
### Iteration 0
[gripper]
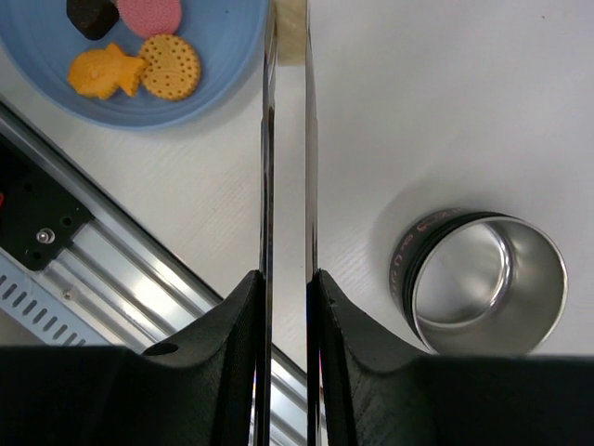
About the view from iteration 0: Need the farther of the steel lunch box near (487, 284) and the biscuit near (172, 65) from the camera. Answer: The steel lunch box

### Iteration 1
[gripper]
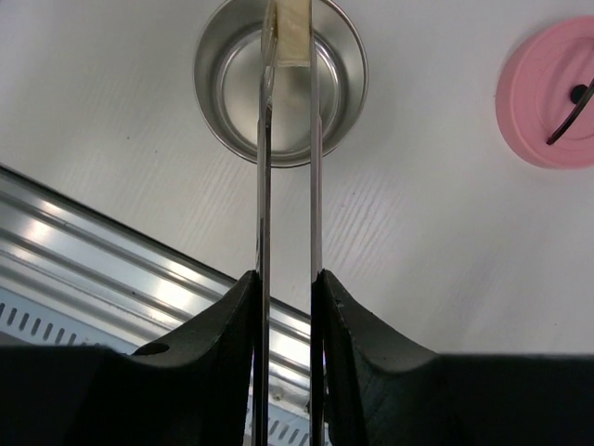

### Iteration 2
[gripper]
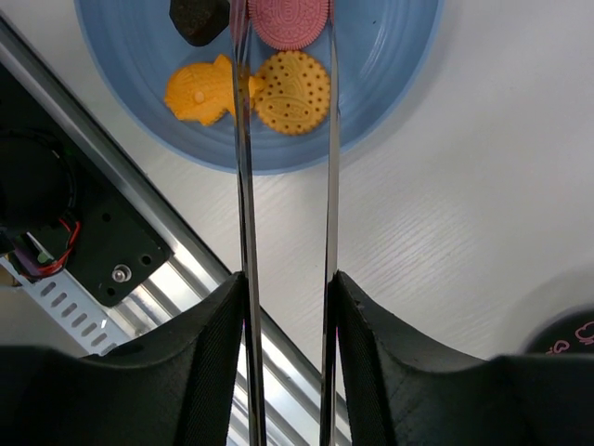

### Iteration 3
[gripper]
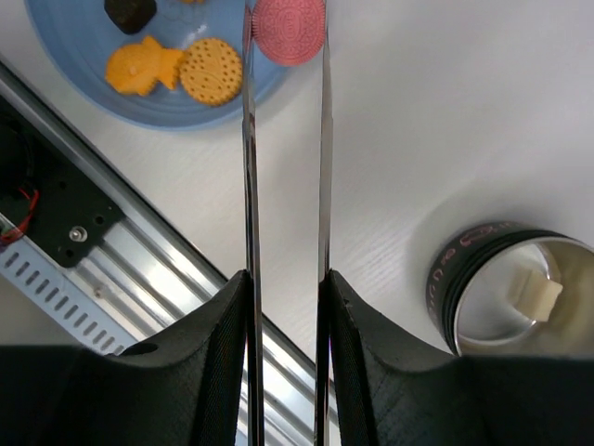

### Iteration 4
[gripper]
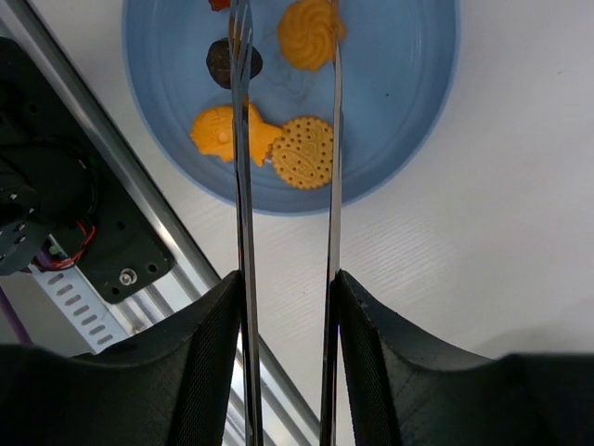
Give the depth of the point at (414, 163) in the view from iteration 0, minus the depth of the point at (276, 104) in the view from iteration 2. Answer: 0.097 meters

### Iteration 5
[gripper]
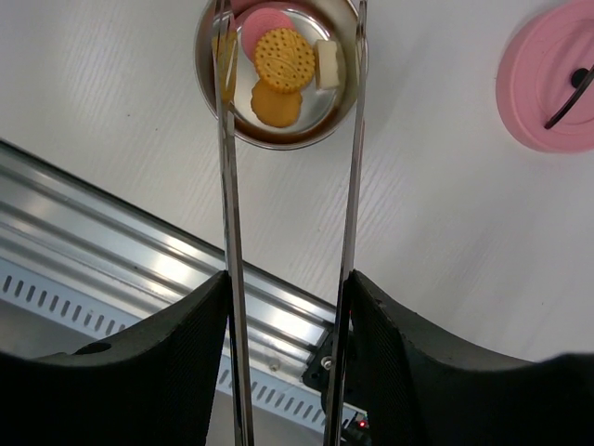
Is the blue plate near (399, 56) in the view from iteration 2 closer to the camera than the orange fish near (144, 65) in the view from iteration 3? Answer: Yes
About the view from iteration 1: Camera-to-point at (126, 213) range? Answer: 0.314 meters
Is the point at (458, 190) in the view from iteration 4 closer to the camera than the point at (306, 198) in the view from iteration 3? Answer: Yes
